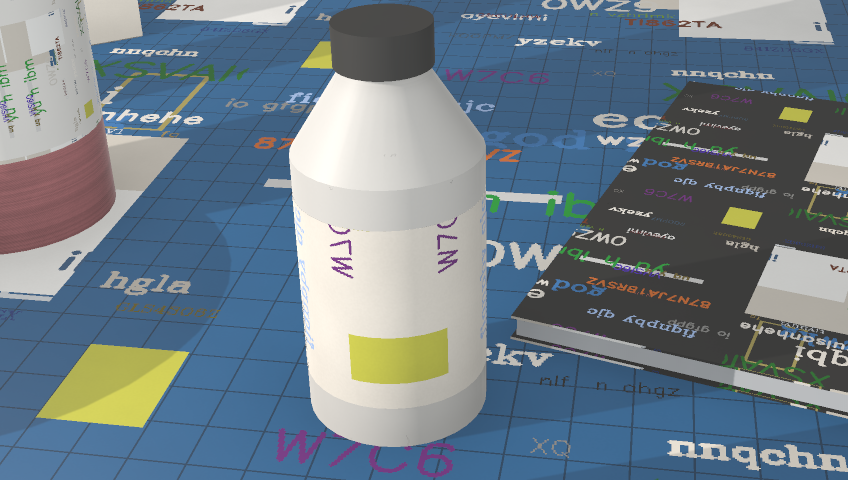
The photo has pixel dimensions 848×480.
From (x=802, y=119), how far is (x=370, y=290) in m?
0.303

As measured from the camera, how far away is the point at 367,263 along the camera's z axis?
0.347 metres

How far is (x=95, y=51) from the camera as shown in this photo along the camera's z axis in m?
0.712

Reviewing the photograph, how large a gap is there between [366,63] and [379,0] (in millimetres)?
463

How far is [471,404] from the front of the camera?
38.7 centimetres

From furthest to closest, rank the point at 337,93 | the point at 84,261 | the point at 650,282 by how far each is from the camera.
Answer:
the point at 84,261
the point at 650,282
the point at 337,93

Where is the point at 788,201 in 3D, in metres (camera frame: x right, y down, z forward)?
(0.151, -0.016, 0.497)

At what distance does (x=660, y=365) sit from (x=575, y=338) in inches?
1.22

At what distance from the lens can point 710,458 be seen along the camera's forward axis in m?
0.370

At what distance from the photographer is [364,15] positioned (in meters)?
0.346

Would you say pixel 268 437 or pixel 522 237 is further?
pixel 522 237

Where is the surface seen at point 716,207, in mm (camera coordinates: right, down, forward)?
(121, -13, 494)

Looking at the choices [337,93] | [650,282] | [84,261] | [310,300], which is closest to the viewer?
[337,93]

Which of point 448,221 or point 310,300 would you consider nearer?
point 448,221

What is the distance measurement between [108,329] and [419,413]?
0.448 ft

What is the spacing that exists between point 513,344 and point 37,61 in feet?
0.712

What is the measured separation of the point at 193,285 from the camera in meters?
0.470

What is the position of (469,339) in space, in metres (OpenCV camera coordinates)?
(0.014, 0.031, 0.373)

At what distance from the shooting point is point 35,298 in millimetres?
465

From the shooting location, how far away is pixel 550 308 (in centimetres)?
43.0

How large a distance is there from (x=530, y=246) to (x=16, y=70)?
0.215 meters

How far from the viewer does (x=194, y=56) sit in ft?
2.294

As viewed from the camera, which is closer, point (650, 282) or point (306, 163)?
point (306, 163)
